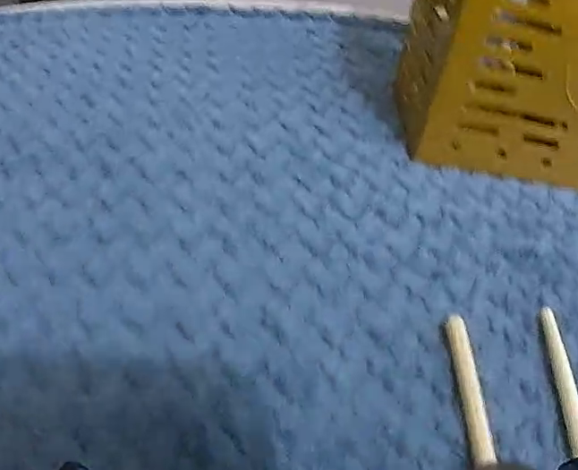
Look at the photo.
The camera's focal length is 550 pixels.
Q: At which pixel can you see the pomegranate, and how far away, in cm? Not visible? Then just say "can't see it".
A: can't see it
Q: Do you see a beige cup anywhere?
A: no
